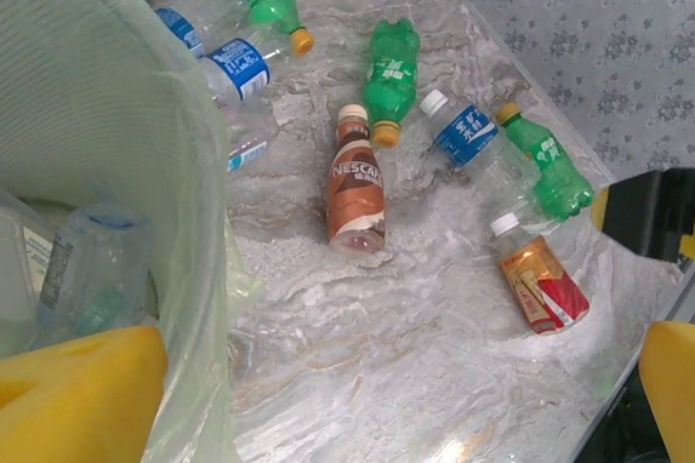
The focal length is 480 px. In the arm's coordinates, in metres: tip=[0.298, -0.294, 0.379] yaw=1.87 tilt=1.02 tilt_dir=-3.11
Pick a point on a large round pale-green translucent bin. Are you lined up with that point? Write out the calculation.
Large round pale-green translucent bin: pixel (115, 112)
Spot straight below the gripper: (228, 417)
Error right in the picture: about -0.094 m
Error up in the picture: about 0.124 m
Picture right, in the arm's axes = (cos(yaw), sin(yaw)) = (cos(1.87), sin(1.87)) = (-0.295, 0.956)
Picture up, in the arm's axes = (-sin(yaw), cos(yaw)) = (-0.956, -0.295)
Move = error right * picture right + error up * picture up = -0.094 * (-0.295, 0.956) + 0.124 * (-0.956, -0.295) = (-0.091, -0.126) m
Target = tip + move = (0.298, -0.294) + (-0.091, -0.126) = (0.207, -0.420) m
Distance to move = sqrt((-0.091)^2 + (-0.126)^2) = 0.155 m
Lined up (within 0.02 m)? 0.155 >= 0.02, so no
